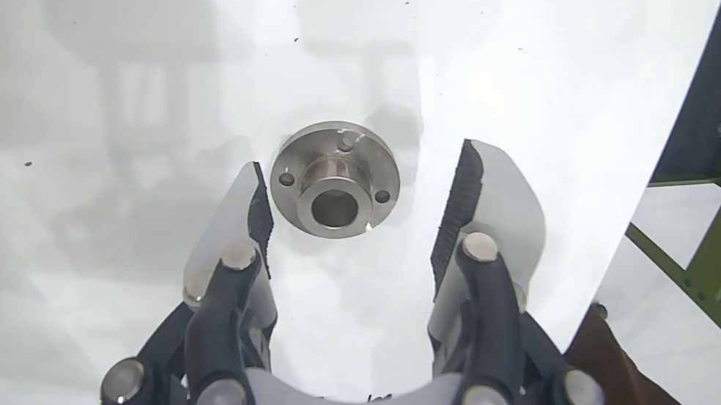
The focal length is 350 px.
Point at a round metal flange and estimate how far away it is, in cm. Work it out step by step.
Pixel: (334, 176)
Opposite edges: (322, 123), (346, 236)
Size in pixels = sqrt((346 - 322)^2 + (236 - 123)^2) = 116 px
Physical size ≈ 4.7 cm
Depth = focal length * physical size / size in pixels = 350 * 4.7 / 116 = 14.2 cm
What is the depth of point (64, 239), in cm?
17.2
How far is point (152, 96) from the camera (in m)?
0.14
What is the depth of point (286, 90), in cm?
13.7
